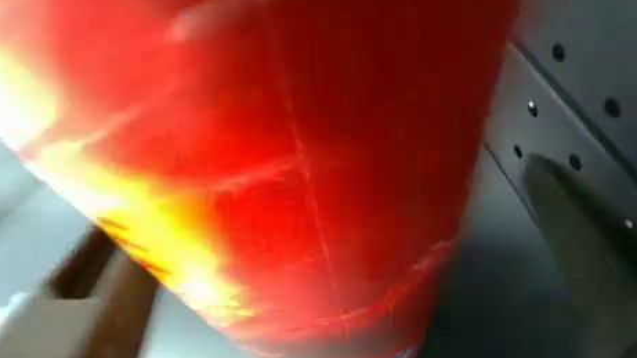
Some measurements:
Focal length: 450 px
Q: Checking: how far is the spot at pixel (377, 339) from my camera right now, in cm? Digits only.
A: 9.3
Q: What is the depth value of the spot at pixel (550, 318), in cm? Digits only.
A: 16.3
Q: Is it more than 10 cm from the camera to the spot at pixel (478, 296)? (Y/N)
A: Y
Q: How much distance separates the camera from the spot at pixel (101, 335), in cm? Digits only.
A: 7.6
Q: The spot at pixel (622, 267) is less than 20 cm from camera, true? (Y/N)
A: Y
